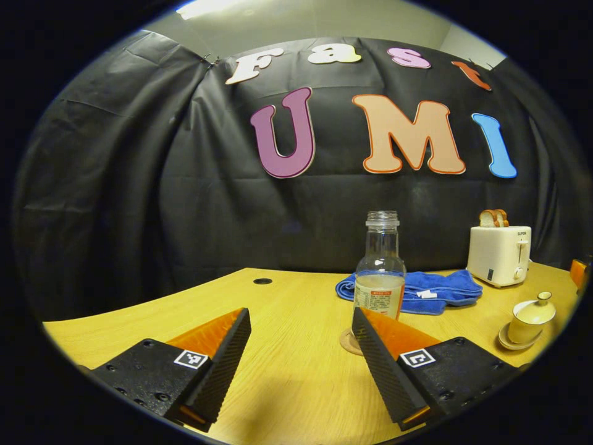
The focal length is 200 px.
### how far behind the counter at pixel (x=289, y=370), depth-wise, is point (x=242, y=173), in cm? A rough figure will do.
roughly 50 centimeters

### Tell me how far it is between point (x=295, y=348) and the counter at pixel (x=289, y=370). Measure in cm. A rough figure will do.
roughly 5 centimeters

### Need to know the nearer one: point (x=269, y=271) or point (x=295, y=348).
point (x=295, y=348)

### Say the depth of point (x=180, y=282). Measure in cm. A rough figure will do.
roughly 74 centimeters

### I'd like the distance from the camera to point (x=210, y=349). Measure in cm. A rough figure will do.
roughly 8 centimeters

### Let me know the depth of point (x=438, y=217). Measure in cm. A rough figure will do.
roughly 48 centimeters

